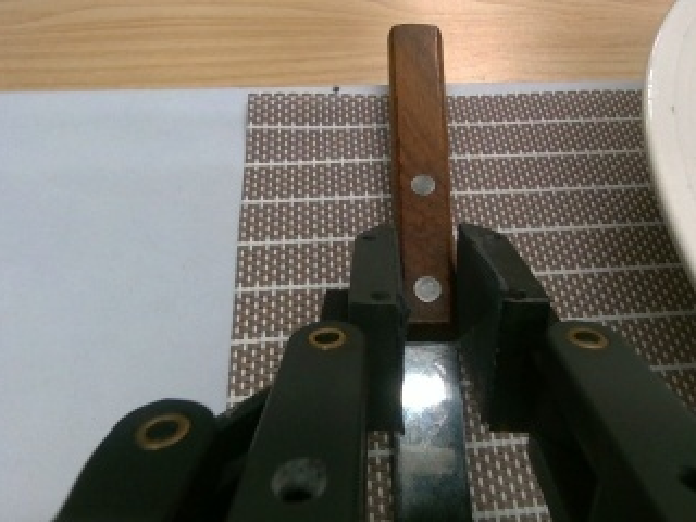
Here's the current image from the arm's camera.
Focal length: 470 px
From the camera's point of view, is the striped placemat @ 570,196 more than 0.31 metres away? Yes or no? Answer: no
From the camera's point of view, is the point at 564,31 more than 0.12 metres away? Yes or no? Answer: yes
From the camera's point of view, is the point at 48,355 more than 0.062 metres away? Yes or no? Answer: yes
